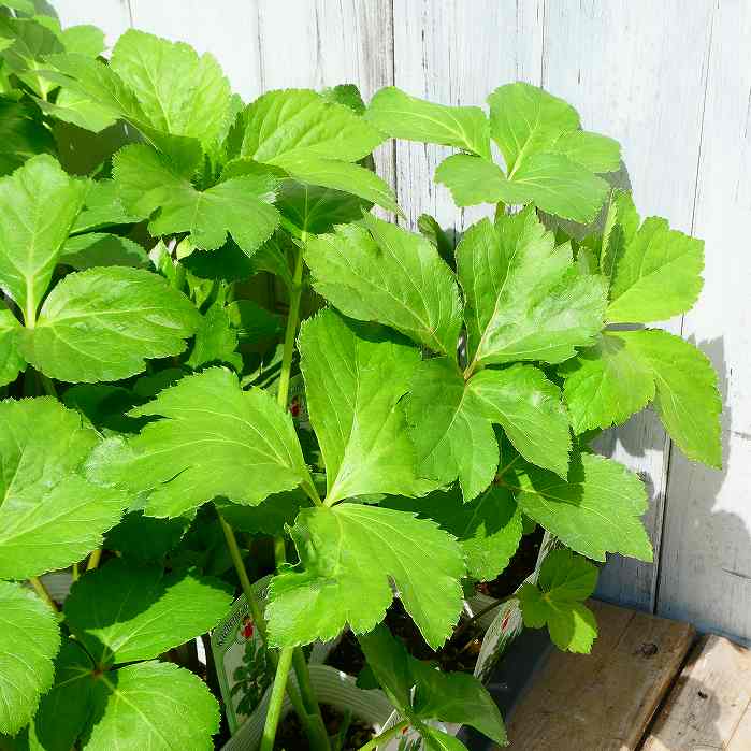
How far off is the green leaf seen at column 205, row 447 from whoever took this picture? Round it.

roughly 57 centimetres

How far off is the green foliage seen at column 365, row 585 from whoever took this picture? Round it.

roughly 55 centimetres

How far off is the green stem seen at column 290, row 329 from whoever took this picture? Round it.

roughly 67 centimetres

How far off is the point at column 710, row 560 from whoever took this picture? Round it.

roughly 80 centimetres

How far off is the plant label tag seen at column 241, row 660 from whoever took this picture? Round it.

roughly 67 centimetres

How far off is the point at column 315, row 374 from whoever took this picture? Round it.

roughly 61 centimetres

